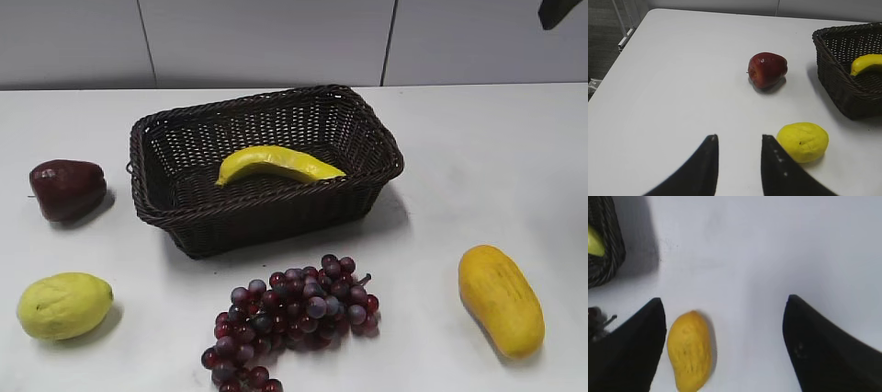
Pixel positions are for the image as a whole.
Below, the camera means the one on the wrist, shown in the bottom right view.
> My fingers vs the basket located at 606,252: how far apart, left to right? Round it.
left: 14 centimetres
